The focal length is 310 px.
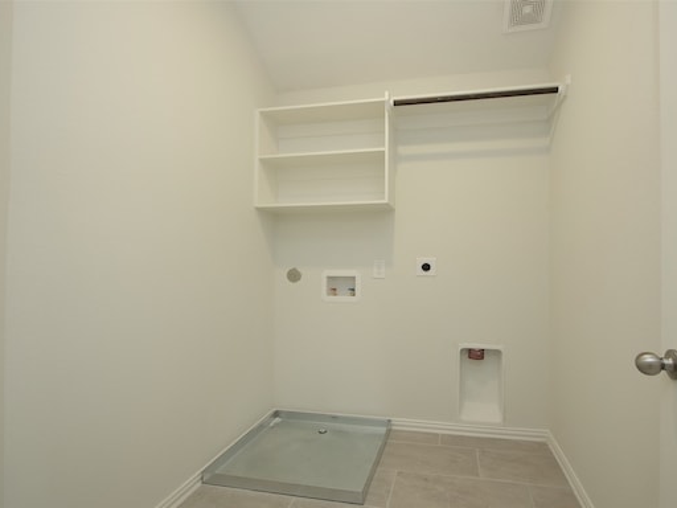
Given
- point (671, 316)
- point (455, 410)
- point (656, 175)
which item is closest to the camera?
point (671, 316)

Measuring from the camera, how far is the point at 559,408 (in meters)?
1.67

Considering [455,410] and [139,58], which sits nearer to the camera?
[139,58]

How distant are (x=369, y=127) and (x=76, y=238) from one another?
1779 millimetres

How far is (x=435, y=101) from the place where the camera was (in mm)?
1848

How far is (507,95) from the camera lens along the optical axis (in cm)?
173

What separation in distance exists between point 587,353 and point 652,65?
1129 mm

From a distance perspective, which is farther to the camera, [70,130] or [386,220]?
[386,220]

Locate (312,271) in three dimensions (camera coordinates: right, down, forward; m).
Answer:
(-0.17, 0.13, 2.32)

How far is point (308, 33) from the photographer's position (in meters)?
2.01

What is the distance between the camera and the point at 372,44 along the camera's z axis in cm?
198

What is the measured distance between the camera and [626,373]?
0.99 metres

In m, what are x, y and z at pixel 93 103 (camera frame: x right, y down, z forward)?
(-0.84, -0.52, 1.15)

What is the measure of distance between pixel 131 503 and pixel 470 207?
7.38 ft

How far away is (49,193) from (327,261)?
1.51 metres

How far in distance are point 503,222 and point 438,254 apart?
0.46 meters

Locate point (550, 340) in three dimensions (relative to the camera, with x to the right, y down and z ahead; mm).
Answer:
(1340, 543, 1842)

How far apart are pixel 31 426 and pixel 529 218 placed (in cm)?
244

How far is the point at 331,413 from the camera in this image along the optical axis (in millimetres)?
2211

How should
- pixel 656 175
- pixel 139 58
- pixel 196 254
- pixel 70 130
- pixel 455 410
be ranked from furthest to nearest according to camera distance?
pixel 455 410 > pixel 196 254 > pixel 139 58 > pixel 70 130 > pixel 656 175

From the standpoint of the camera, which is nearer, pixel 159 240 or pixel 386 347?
pixel 159 240

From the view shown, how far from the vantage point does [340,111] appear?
211cm

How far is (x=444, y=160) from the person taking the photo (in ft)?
6.79
